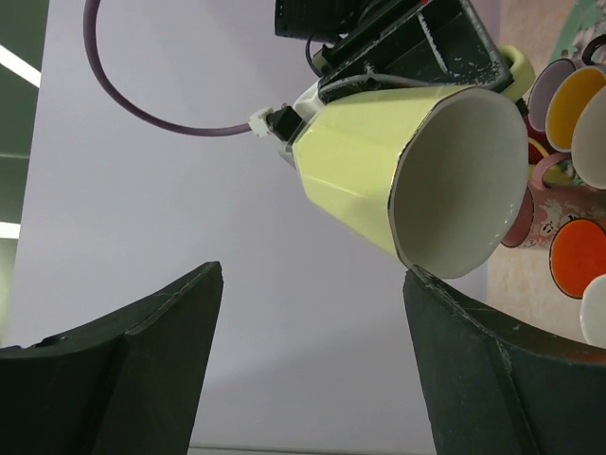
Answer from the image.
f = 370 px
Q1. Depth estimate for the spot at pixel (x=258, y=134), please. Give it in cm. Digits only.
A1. 30.1

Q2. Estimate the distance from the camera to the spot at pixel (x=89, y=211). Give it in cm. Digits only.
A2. 73.1

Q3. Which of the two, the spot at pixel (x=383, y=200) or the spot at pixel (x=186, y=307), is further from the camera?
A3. spot at pixel (x=383, y=200)

